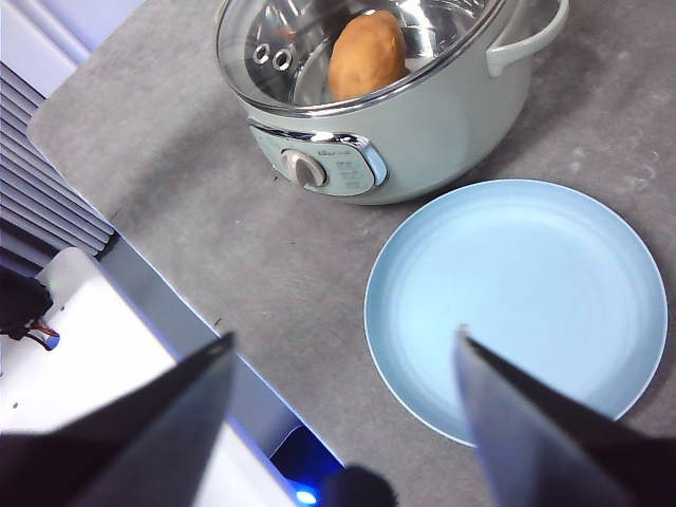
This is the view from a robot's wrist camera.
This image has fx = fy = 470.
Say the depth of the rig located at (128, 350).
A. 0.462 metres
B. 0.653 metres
A
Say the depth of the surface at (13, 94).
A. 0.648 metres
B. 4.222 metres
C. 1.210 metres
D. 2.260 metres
C
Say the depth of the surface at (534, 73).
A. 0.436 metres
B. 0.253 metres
A
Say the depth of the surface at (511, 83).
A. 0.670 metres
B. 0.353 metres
B
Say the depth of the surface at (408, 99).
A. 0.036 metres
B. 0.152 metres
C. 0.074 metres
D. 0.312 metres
D
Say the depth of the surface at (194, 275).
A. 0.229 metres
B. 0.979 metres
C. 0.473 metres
C
